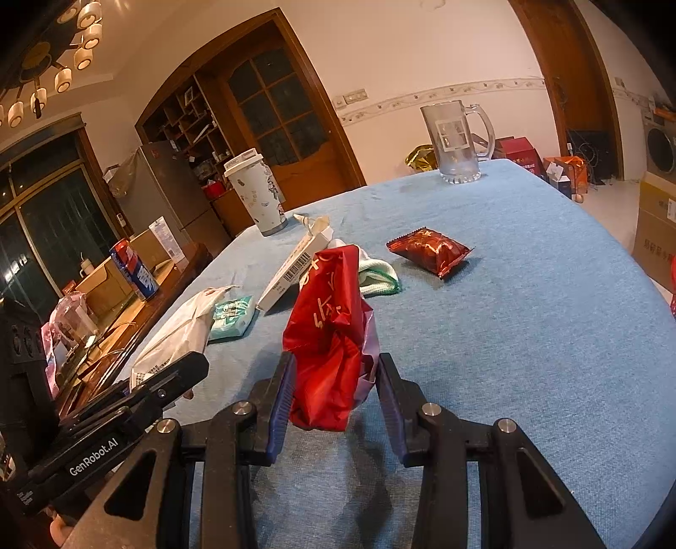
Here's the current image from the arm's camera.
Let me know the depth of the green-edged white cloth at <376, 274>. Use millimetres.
roughly 242 millimetres
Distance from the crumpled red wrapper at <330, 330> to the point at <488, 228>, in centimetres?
roughly 24.0 centimetres
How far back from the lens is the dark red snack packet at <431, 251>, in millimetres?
roughly 217 millimetres
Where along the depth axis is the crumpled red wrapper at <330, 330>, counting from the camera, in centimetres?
roughly 11.7 centimetres
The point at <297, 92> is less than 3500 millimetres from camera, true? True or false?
true
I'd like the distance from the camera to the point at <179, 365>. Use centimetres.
roughly 13.0 centimetres
